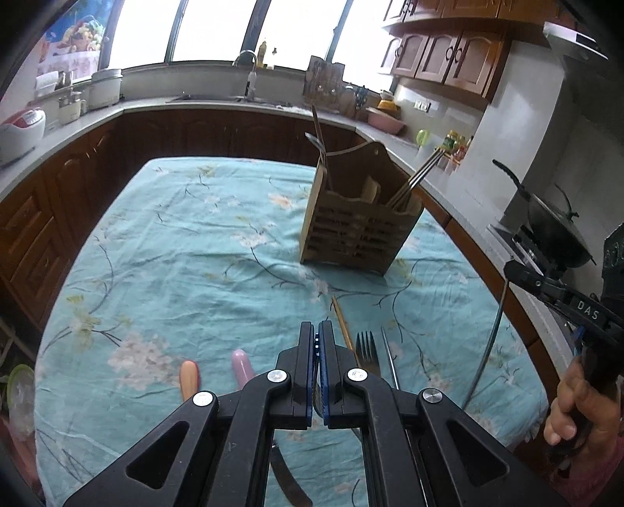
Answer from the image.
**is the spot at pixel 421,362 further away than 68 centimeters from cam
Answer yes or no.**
No

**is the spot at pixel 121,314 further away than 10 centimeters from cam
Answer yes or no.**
Yes

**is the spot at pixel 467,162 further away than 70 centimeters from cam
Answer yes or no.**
Yes

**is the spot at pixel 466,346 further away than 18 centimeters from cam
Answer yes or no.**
Yes

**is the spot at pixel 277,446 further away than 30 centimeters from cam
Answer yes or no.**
No

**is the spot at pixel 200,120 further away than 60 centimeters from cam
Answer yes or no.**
Yes

